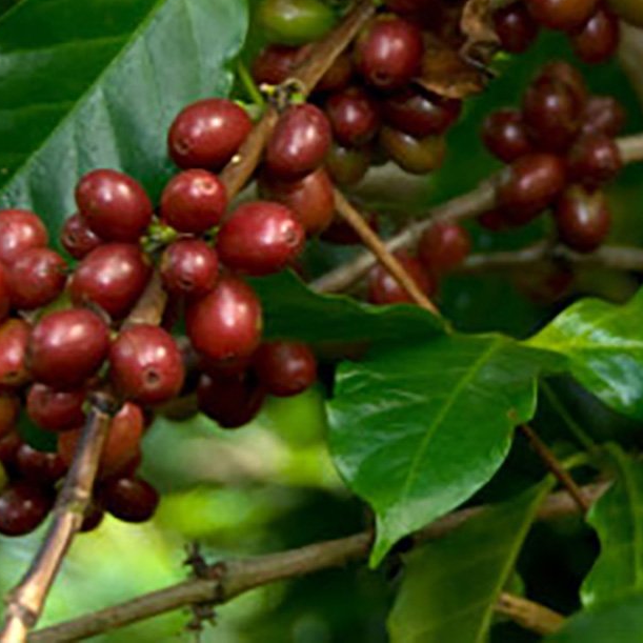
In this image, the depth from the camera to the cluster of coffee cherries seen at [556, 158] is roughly 52.8 cm.
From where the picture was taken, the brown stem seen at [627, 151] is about 53.4 cm away.
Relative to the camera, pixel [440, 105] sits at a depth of 48.7 cm.
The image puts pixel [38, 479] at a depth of 44.9 cm.
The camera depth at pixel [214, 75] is 46.8 cm.
